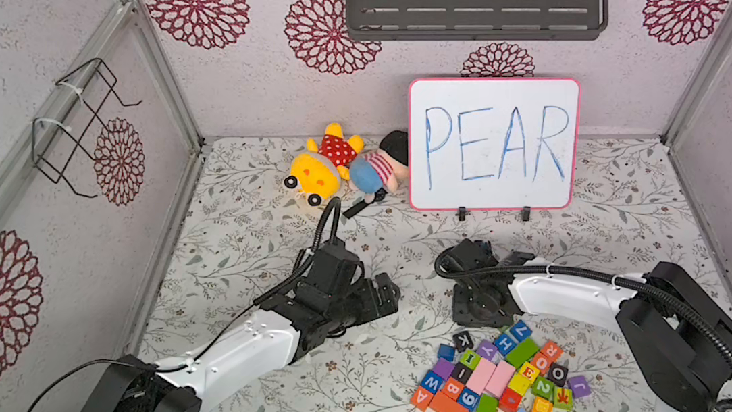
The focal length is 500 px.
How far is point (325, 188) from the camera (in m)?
1.074
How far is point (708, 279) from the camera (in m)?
0.997
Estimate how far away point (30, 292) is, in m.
0.746
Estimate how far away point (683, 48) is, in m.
1.099
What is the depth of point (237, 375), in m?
0.529
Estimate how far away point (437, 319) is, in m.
0.939
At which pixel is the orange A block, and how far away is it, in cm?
(421, 398), 83.6 cm
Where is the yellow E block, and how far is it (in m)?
(521, 381), 0.844 m
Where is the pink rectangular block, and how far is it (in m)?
(489, 377), 0.858 m
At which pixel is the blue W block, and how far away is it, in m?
(431, 381), 0.856 m
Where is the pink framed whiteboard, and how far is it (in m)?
(474, 143), 1.034 m
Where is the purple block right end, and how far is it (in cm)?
(580, 385), 85.1 cm
